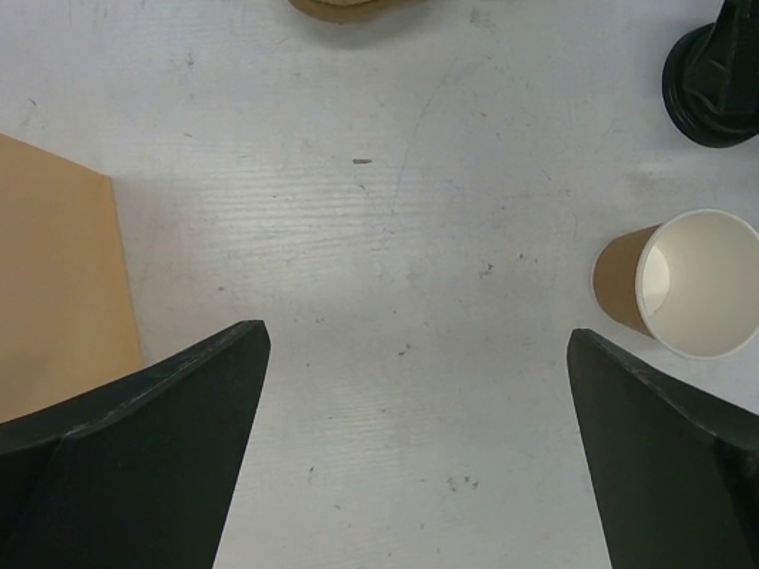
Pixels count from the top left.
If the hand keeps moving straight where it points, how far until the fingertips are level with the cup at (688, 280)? 17.3 centimetres
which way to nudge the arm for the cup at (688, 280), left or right Right
